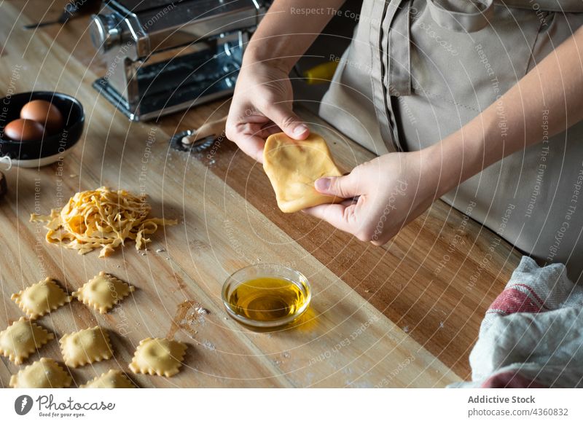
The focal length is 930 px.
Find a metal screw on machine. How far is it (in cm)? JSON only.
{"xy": [104, 33], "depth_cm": 120.4}
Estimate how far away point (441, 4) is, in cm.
97.8
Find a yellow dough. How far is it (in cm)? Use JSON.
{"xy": [298, 170], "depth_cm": 102.7}
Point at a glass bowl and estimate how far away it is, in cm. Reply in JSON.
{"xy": [266, 296], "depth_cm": 96.5}
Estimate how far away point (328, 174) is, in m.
1.01
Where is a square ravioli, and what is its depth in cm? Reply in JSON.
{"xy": [103, 292], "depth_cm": 97.7}
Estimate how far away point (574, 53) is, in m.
0.91
